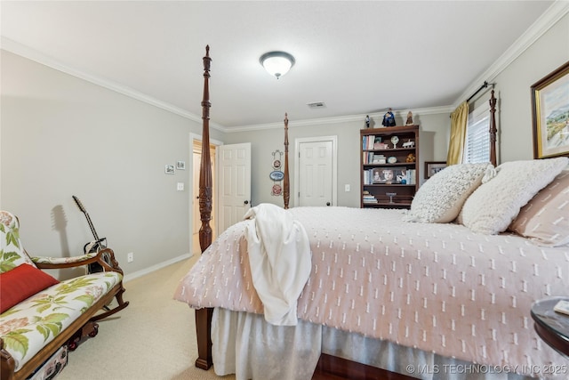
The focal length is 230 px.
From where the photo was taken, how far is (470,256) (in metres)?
1.00

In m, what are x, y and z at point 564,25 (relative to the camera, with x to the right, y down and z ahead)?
(1.92, -1.13, 1.57)

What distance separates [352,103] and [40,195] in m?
3.85

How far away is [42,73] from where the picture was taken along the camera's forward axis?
2188 mm

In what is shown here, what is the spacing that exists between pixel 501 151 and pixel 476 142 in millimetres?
674

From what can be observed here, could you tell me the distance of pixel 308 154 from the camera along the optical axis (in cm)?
439

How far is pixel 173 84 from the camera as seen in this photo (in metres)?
2.79

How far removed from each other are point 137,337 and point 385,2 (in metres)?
3.05

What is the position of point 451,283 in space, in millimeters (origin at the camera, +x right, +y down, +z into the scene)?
(722, 404, 993)

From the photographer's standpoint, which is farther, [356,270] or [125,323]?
[125,323]

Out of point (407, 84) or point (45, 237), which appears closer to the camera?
point (45, 237)

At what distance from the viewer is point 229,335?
1.40m

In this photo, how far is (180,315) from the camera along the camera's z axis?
212cm

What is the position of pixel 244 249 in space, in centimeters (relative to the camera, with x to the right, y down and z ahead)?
(-23, 34, 132)

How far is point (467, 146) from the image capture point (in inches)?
121

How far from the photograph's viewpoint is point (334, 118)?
4195mm

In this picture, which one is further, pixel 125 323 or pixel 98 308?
pixel 125 323

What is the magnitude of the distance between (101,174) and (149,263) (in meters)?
1.36

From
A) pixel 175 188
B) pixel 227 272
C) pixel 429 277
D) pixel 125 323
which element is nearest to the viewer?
pixel 429 277

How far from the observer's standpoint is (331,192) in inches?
167

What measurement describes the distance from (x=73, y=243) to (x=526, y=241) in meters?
3.63

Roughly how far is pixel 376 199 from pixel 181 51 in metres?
3.37

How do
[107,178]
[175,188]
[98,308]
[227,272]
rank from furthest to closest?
[175,188] > [107,178] > [98,308] > [227,272]
